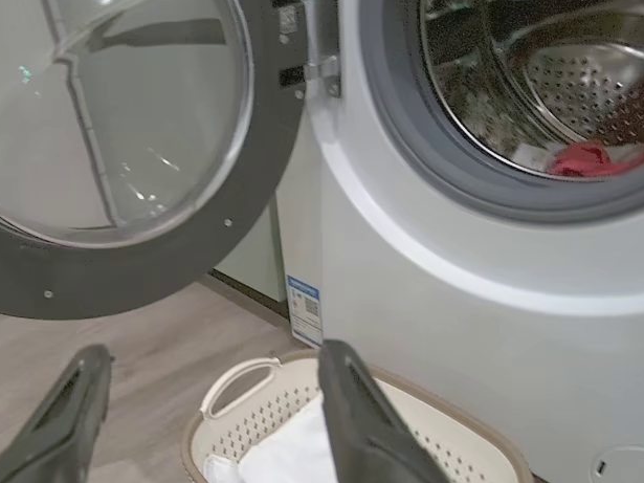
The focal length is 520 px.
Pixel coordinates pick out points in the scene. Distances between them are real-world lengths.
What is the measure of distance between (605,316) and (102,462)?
0.617 metres

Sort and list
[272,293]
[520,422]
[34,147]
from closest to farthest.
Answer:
[34,147]
[520,422]
[272,293]

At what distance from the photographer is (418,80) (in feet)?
1.957

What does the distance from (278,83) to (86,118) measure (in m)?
0.208

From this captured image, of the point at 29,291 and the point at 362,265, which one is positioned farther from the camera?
the point at 362,265

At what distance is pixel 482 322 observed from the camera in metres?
0.580

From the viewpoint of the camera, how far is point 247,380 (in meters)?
0.590

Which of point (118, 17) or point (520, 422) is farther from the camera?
point (520, 422)

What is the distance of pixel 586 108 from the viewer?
26.95 inches

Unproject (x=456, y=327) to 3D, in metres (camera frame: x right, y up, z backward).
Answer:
(0.146, -0.097, -0.609)

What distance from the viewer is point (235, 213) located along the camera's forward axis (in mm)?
580

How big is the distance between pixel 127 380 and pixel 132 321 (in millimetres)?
182

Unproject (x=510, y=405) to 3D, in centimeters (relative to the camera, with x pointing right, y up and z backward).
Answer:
(20.2, -18.1, -60.2)

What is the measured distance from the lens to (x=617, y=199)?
460 millimetres

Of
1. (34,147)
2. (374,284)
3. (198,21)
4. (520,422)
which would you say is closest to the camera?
(34,147)

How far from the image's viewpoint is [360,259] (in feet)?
2.198

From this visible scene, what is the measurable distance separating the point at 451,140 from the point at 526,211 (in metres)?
0.122

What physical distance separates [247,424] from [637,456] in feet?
1.243

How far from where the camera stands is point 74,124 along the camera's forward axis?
0.431 meters

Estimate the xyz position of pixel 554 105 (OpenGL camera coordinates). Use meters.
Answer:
(0.277, 0.164, -0.702)

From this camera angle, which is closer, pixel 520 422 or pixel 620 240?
pixel 620 240

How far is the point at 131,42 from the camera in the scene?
43.3cm

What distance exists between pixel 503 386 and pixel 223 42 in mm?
460
